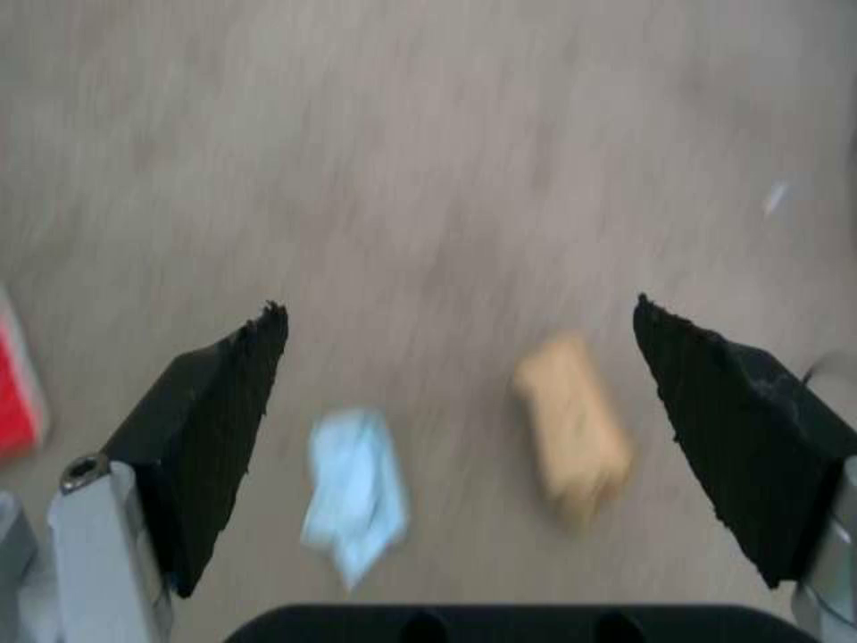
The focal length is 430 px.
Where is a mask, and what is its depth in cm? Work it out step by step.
Location: (358, 491)
Endpoints: (312, 495), (408, 503)
Size in pixels = sqrt((408 - 312)^2 + (503 - 495)^2) = 96 px
Real size ≈ 10.8 cm
Depth = focal length * real size / size in pixels = 430 * 10.8 / 96 = 48.4 cm
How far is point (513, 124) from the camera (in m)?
0.627
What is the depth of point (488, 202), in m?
0.722
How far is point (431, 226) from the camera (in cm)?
68.1
